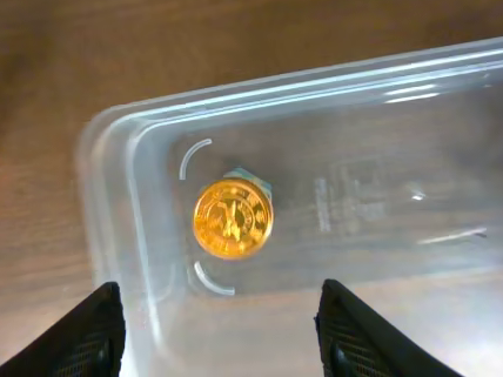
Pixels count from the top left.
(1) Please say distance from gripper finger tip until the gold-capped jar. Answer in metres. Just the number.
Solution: 0.093
